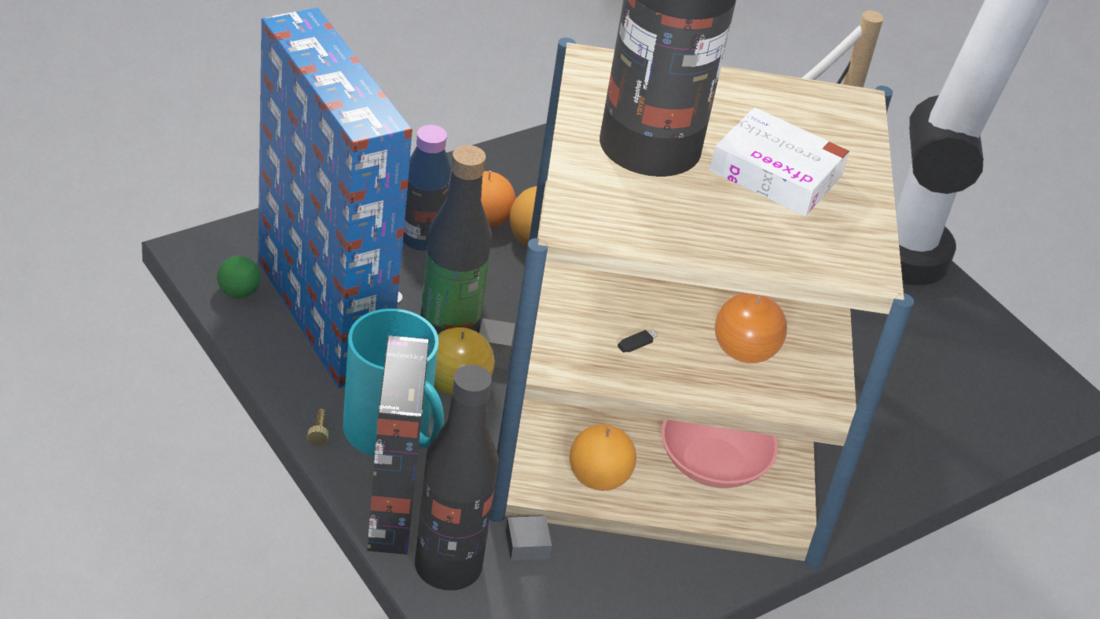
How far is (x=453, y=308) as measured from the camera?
170.1 centimetres

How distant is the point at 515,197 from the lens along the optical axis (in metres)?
1.891

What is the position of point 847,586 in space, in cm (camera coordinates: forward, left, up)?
(243.4, -40.9, -38.1)

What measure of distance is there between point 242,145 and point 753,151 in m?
1.675

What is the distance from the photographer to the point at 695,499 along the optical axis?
5.333ft

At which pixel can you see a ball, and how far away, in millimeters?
(238,276), 1744 millimeters

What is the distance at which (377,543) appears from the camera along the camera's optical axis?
1.548m

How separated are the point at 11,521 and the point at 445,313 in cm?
92.3

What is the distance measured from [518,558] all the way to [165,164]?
155.8cm

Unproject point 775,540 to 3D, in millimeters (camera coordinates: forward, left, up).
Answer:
(1601, -204, -209)

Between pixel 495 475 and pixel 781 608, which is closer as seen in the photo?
pixel 495 475

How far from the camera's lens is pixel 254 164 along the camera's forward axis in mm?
2954

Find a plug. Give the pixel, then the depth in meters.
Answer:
(636, 341), 1.536 meters

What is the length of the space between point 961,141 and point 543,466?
21.72 inches

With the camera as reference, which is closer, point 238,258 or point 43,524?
point 238,258

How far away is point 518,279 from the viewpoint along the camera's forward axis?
6.061ft

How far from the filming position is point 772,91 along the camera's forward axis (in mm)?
1584

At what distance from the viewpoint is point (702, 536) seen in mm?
1599

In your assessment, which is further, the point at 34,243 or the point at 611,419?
the point at 34,243
